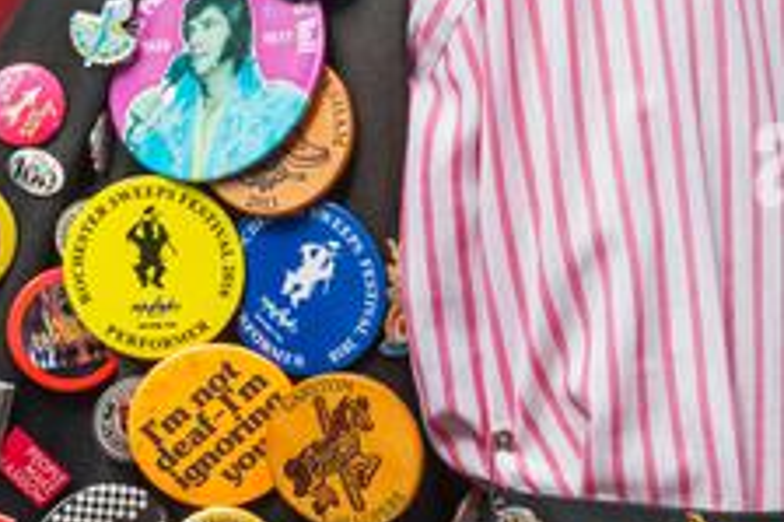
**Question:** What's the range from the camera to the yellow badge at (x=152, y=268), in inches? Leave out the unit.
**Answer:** 45.7

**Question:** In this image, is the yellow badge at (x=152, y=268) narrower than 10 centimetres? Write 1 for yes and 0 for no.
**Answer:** 1

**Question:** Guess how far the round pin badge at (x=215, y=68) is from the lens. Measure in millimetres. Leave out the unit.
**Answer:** 1156

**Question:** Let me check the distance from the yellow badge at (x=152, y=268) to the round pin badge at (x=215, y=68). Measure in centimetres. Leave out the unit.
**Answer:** 6.3

